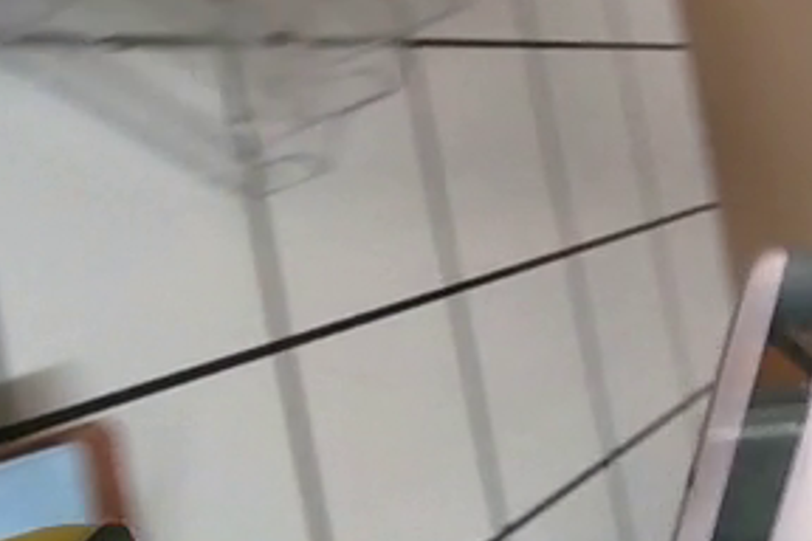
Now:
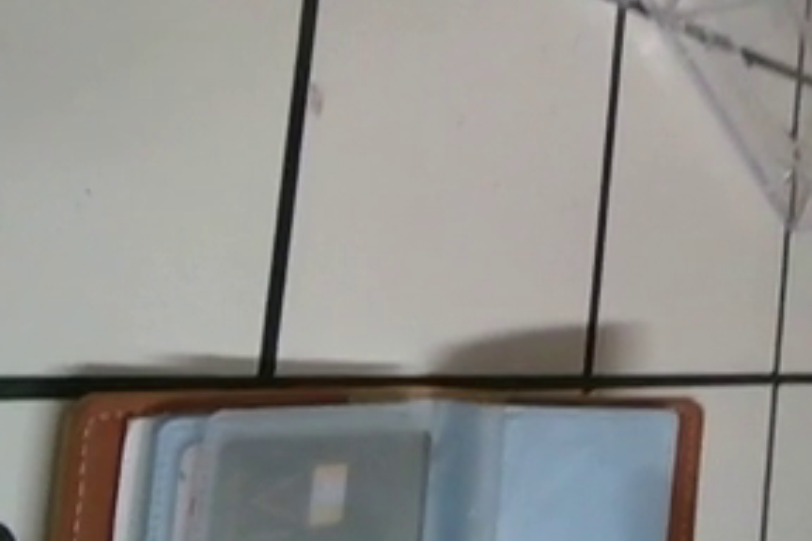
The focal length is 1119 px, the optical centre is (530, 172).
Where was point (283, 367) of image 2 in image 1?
out of view
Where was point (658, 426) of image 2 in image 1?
[59, 463]
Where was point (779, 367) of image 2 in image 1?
[283, 333]
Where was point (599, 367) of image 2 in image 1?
[13, 418]
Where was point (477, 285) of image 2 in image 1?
out of view
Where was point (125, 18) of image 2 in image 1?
out of view
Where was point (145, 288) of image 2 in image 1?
out of view
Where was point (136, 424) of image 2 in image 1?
out of view
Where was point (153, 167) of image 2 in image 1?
out of view
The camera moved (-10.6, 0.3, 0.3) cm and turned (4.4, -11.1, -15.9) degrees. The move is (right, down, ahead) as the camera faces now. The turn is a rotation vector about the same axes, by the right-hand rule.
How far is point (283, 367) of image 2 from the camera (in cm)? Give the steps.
In image 1: out of view, so can't triangulate
Depth by eye ~ 21.4 cm
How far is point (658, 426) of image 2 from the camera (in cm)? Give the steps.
In image 1: (59, 463)
Lens distortion: small
With the camera's turn undone = (59, 463) rotated by (-4.4, 11.1, 15.9) degrees = (221, 428)
Parallax in x = 221 - 658 = -437 px
Pixels from centre = 221 - 530 = -309 px
Depth = (focal length * move right - pixels from centre * move ahead) / parallax = (1119 * (-10.6) - (-309) * 0.3) / (-437) = (-11861.4 - (-92.7)) / (-437) = -11768.7 / (-437) = 26.9 cm
